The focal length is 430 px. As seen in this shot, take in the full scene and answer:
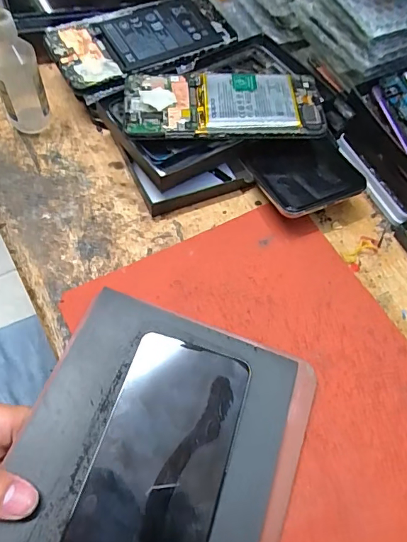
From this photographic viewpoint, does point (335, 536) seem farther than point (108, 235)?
No

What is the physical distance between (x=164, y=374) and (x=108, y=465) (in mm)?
60

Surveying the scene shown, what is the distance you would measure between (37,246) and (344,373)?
0.778 feet

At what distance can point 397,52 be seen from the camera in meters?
0.322

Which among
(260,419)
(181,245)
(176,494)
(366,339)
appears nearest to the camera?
(176,494)

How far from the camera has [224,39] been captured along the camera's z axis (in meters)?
0.391

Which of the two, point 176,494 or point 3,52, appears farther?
point 3,52

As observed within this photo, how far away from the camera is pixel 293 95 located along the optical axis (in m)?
0.346

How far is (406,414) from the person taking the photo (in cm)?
27.6

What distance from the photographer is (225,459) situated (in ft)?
0.793

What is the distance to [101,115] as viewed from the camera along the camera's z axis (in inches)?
14.30

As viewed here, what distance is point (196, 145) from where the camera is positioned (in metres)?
0.334

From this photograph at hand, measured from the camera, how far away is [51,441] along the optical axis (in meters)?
0.242

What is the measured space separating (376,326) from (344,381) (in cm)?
4.9

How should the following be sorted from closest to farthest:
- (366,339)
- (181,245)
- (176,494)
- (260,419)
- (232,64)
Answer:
(176,494)
(260,419)
(366,339)
(181,245)
(232,64)

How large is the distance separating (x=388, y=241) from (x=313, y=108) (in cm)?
12.1

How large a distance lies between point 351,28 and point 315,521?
13.32 inches

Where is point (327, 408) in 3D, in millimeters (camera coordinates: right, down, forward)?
(80, 89, 274)

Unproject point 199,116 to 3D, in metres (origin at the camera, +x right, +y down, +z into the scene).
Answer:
(-0.003, -0.118, 0.335)

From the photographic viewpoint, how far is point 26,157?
0.359 metres

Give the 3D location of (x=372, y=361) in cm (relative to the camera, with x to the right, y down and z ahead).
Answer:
(11.5, 6.2, 29.0)

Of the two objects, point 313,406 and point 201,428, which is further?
point 313,406

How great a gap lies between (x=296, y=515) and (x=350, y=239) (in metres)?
0.206
